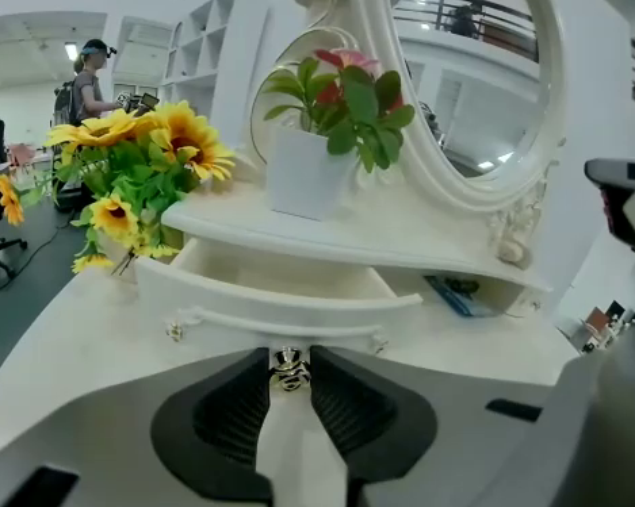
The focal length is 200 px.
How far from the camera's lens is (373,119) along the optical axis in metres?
0.127

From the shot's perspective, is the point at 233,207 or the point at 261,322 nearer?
the point at 261,322

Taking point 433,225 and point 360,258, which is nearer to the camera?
point 360,258

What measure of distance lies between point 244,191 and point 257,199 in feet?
0.073

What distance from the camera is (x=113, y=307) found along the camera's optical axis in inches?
4.95

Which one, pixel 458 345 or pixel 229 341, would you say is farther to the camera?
pixel 458 345

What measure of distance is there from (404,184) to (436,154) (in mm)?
62

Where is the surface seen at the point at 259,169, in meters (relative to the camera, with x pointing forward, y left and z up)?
(0.221, 0.066, 0.099)

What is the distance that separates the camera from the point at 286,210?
0.560ft

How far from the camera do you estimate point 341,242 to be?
15.4 cm

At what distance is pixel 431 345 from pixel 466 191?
0.792 ft

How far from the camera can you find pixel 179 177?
0.452 feet

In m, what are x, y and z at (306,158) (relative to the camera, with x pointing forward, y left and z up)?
(0.145, 0.007, 0.071)

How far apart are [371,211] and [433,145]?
0.421ft

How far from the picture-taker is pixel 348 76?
11.1 cm

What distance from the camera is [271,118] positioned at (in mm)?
174

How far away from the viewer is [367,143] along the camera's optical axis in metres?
0.143
